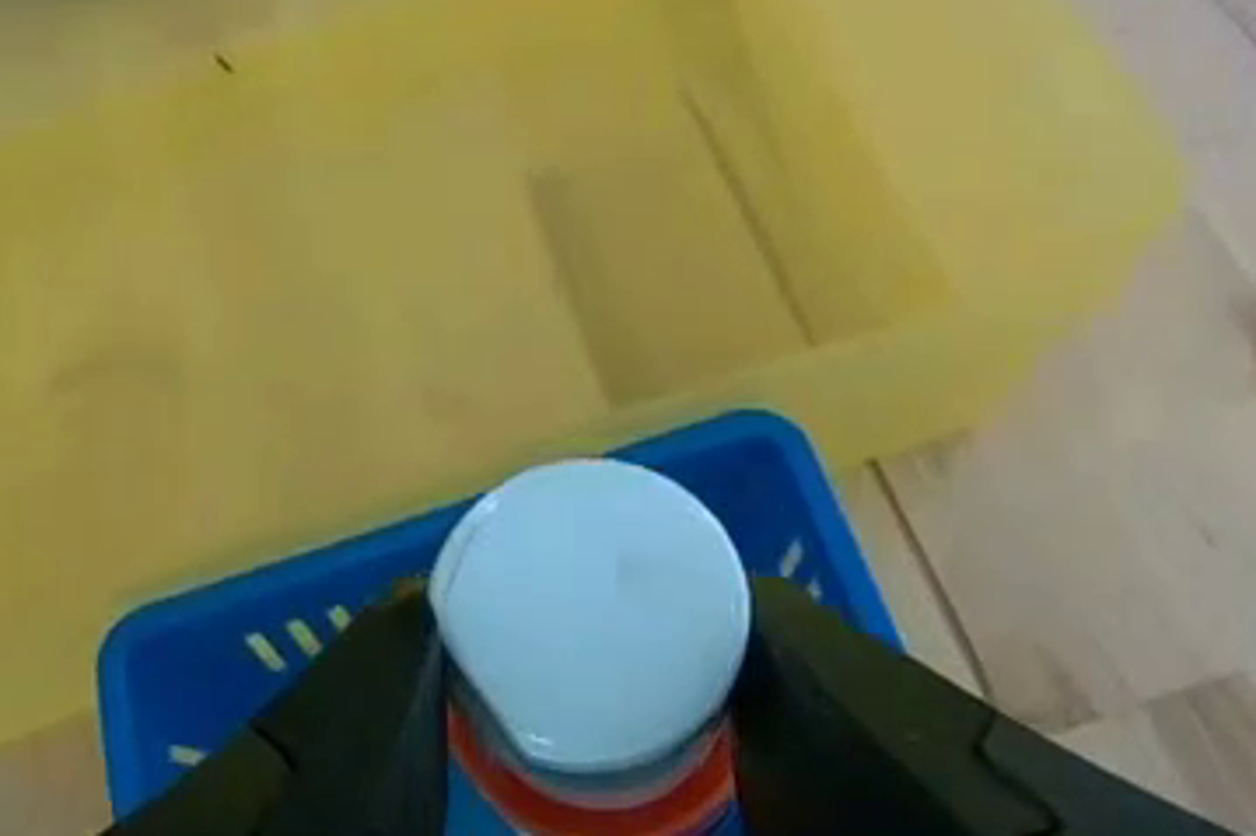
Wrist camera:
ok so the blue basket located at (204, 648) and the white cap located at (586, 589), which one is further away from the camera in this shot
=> The blue basket lies farther out.
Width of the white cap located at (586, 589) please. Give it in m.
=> Around 0.024 meters, I'd say.
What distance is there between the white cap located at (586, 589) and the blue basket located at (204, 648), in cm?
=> Around 10.2 centimeters.
